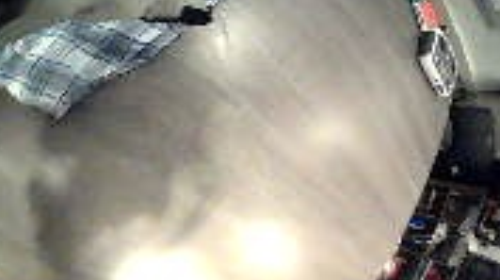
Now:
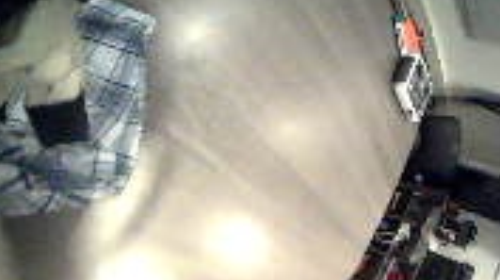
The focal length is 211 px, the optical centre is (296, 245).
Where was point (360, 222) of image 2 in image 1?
[394, 193]
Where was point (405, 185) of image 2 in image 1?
[441, 183]
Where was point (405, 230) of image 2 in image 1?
[442, 230]
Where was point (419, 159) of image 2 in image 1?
[454, 155]
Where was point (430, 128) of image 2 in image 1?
[463, 122]
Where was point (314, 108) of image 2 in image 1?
[340, 67]
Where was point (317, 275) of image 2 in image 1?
[351, 250]
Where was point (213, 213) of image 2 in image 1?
[236, 155]
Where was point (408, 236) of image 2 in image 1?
[445, 236]
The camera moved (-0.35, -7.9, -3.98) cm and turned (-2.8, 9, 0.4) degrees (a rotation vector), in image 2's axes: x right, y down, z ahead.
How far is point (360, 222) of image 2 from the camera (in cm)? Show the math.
In image 1: (394, 193)
Lens distortion: too large to triangulate
Estimated depth ~ 55.0 cm
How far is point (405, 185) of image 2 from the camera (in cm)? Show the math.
In image 1: (441, 183)
Lens distortion: too large to triangulate
Estimated depth ~ 203.1 cm
